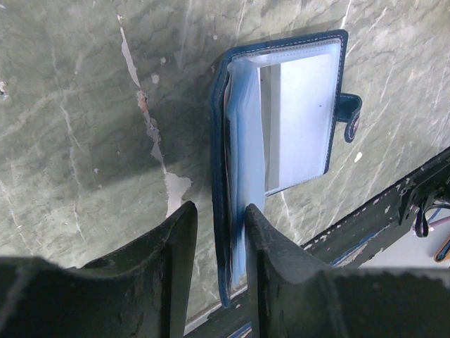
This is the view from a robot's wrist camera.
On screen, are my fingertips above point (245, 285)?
yes
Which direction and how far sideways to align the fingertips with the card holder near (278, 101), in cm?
right by 3.2cm
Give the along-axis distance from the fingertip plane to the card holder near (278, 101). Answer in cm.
about 6.5cm
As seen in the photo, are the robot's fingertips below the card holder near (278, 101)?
yes
